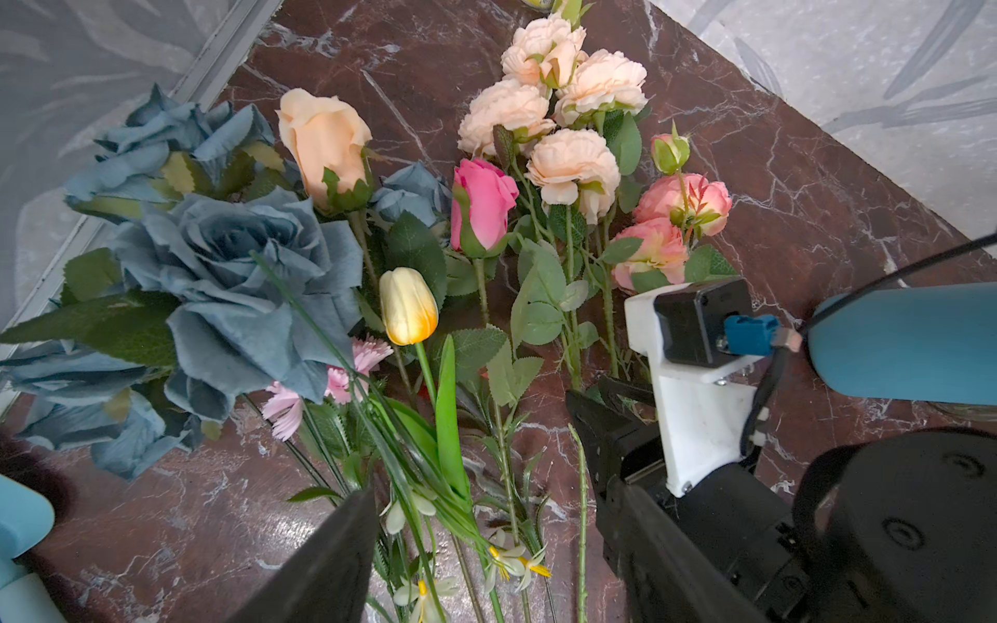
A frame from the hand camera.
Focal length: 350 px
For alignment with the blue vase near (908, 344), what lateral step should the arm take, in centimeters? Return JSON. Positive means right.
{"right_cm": 34.4}

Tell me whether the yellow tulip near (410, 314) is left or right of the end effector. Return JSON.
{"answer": "left"}

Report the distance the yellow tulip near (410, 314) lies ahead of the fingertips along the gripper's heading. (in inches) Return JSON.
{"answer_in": 4.6}

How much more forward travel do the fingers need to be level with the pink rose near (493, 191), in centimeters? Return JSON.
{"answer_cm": 16.4}

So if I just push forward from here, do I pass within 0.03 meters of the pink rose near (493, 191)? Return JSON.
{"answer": false}

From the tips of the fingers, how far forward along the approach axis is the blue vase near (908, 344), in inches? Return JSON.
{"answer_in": 7.2}

